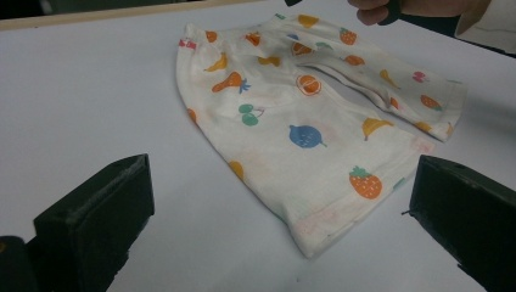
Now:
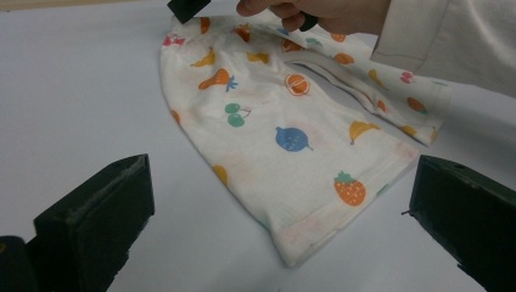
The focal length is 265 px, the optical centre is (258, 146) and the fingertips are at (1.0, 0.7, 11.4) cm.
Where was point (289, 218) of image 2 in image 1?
[305, 210]
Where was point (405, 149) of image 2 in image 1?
[421, 144]
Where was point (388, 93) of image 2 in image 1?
[401, 91]
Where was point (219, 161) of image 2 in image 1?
[235, 157]
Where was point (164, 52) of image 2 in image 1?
[179, 57]
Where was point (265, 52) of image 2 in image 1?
[276, 56]
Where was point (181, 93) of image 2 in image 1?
[196, 94]
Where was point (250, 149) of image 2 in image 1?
[264, 145]
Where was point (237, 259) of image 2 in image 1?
[255, 250]
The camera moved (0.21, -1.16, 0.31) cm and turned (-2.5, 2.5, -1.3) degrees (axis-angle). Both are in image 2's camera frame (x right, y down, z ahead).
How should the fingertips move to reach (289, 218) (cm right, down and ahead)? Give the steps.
In image 1: (305, 210)
Lens distortion: small
With the camera's turn undone = (305, 210) rotated by (2.5, -2.5, 1.3) degrees = (291, 198)
Shift in y = 198 − 218 = -20 px
Pixels from centre = 198 − 146 = 52 px
Depth = (focal length × move down − pixels from centre × move ahead) ÷ shift = (265 × (-1.16) − 52 × 0.31) ÷ (-20) = (-307.4 − 16.12) ÷ (-20) = -323.52 ÷ (-20) = 16.2 cm
Right of the camera = (x − centre x) × depth ÷ focal length = (289 − 258) × 16.2 ÷ 265 = 1.9 cm
Down from the camera = (y − centre y) × depth ÷ focal length = (218 − 146) × 16.2 ÷ 265 = 4.4 cm
From the fingertips = (right, down, depth) − fingertips = (1.9, 4.4, 16.2) − (1.0, 0.7, 11.4) = (0.9, 3.7, 4.8) cm
Between the fingers? no
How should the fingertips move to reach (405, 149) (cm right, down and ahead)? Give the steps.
In image 1: (421, 144)
Lens distortion: small
With the camera's turn undone = (421, 144) rotated by (2.5, -2.5, 1.3) degrees = (406, 136)
Shift in y = 136 − 149 = -13 px
Pixels from centre = 136 − 146 = -10 px
Depth = (focal length × move down − pixels from centre × move ahead) ÷ shift = (265 × (-1.16) − (-10) × 0.31) ÷ (-13) = (-307.4 − (-3.1)) ÷ (-13) = -304.3 ÷ (-13) = 23.4 cm
Right of the camera = (x − centre x) × depth ÷ focal length = (405 − 258) × 23.4 ÷ 265 = 13.0 cm
Down from the camera = (y − centre y) × depth ÷ focal length = (149 − 146) × 23.4 ÷ 265 = 0.3 cm
From the fingertips = (right, down, depth) − fingertips = (13.0, 0.3, 23.4) − (1.0, 0.7, 11.4) = (12.0, -0.4, 12.0) cm
Between the fingers? no
